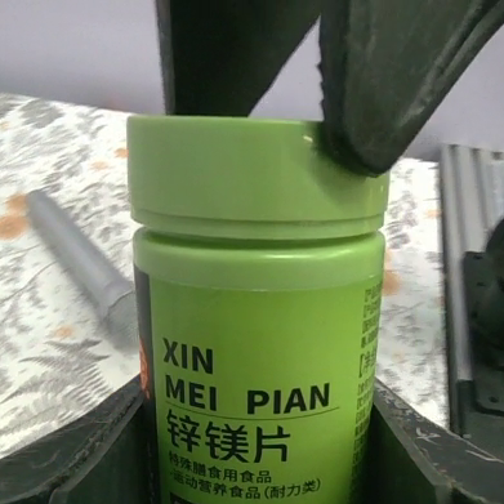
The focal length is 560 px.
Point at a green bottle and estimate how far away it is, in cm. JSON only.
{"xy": [258, 324], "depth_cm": 9.2}
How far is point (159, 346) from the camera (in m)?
0.102
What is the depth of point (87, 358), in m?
0.501
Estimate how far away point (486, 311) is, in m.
0.523
